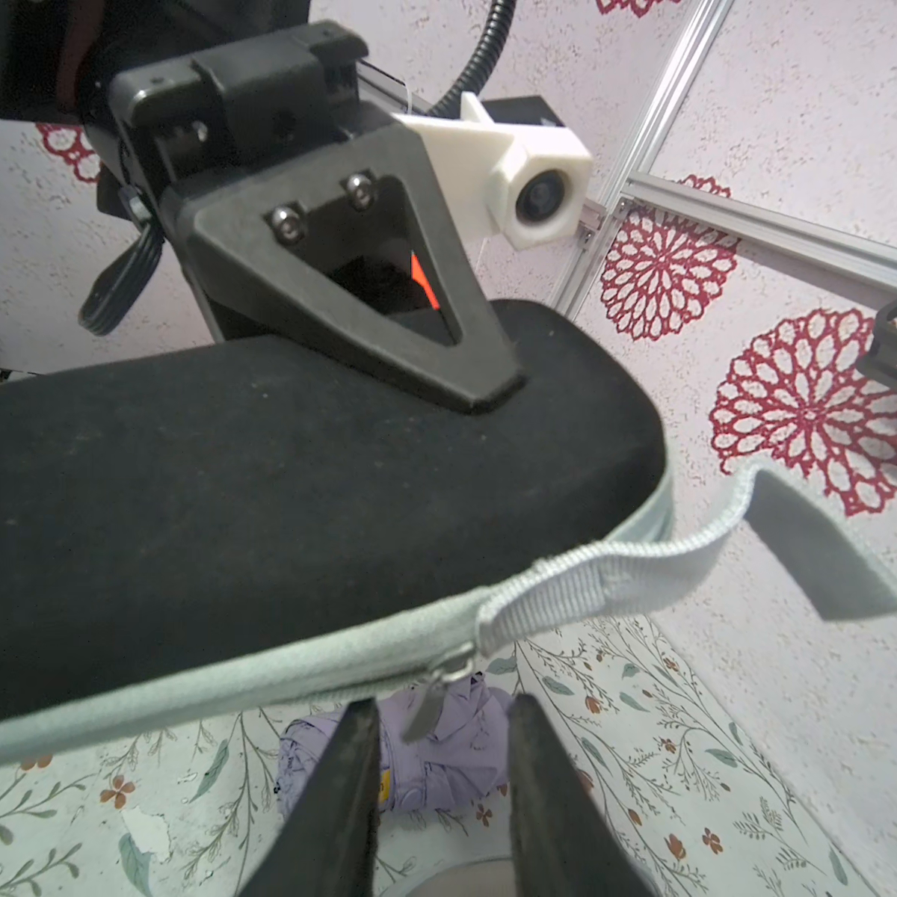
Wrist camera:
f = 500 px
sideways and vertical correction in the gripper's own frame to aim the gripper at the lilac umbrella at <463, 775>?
0.4 inches right, 8.8 inches down.

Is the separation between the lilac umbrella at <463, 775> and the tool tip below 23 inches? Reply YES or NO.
YES.

